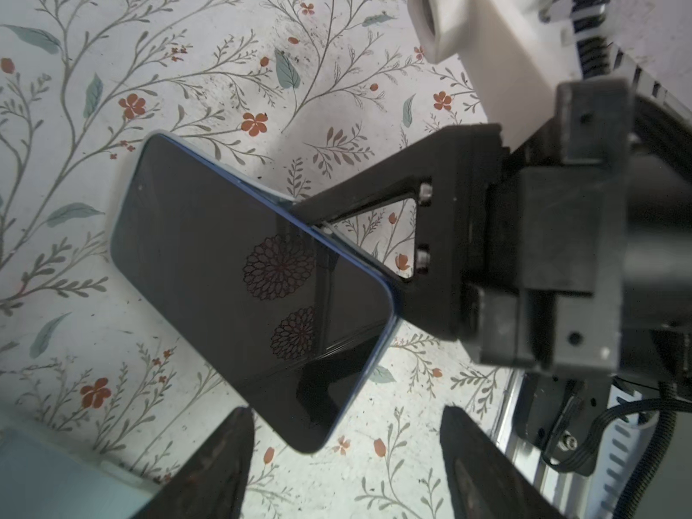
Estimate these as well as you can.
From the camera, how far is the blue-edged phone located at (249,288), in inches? 4.9 in.
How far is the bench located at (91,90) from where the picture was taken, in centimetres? 18.5 cm.
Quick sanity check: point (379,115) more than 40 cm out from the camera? No.
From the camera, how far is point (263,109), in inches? 8.3 in.
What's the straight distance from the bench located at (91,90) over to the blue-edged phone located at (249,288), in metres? 0.176 m.
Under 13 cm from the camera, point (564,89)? Yes.
